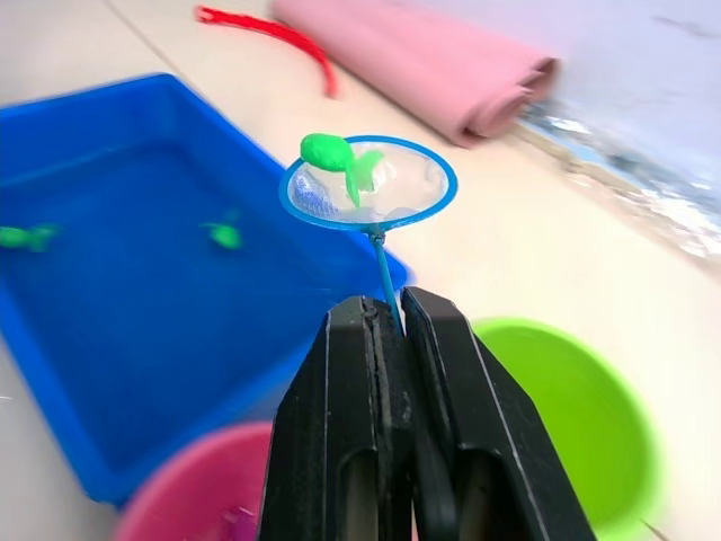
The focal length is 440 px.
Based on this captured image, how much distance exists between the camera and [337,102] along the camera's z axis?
1.847 ft

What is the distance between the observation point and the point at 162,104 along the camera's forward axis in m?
0.38

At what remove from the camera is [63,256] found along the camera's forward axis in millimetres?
319

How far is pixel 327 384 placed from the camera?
6.4 centimetres

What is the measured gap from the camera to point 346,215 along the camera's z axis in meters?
0.18

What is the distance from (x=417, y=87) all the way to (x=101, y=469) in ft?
1.63

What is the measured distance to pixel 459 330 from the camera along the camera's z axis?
0.235 feet

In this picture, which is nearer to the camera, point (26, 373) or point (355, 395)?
point (355, 395)

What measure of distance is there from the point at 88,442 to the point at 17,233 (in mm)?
208

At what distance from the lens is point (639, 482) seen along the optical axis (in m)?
0.20

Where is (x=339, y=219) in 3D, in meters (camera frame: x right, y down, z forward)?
(-0.009, -0.019, 0.175)

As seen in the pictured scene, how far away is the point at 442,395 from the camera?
0.205ft

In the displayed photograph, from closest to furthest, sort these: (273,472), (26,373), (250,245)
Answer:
(273,472) < (26,373) < (250,245)

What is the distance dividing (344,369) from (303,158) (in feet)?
0.49

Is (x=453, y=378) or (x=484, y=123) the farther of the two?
(x=484, y=123)

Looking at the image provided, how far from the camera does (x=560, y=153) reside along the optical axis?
0.55m

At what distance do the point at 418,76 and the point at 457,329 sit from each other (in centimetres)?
52.7

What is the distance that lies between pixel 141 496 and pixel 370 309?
0.448 feet

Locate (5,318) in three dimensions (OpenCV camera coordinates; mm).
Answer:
(-177, 26, 216)

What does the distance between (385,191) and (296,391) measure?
13.3 centimetres

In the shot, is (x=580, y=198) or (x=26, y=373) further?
(x=580, y=198)

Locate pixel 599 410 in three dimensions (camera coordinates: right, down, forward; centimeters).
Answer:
(12.6, 7.6, 23.1)

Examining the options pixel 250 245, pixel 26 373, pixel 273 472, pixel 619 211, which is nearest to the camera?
pixel 273 472
